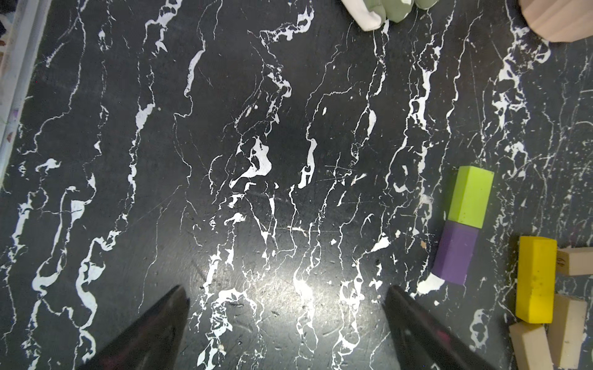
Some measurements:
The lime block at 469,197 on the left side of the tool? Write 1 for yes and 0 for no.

0

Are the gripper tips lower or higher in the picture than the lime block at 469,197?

Lower

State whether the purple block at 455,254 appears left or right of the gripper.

Right

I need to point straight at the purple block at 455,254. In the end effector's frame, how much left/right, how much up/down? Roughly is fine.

18 cm to the right, then 8 cm down

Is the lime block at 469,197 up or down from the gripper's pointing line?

Down

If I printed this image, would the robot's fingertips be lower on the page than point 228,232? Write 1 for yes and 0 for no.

1

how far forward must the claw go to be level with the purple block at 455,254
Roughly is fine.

10 cm

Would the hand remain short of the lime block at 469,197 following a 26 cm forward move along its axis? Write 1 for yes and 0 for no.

0

